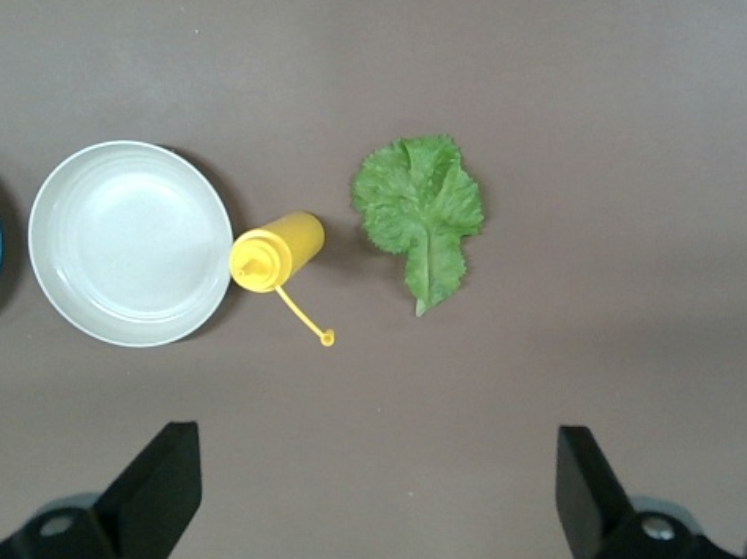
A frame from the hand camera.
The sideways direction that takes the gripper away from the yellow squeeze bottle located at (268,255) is right.
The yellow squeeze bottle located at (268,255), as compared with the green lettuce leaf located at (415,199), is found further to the left in the image.
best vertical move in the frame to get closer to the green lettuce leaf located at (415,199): up
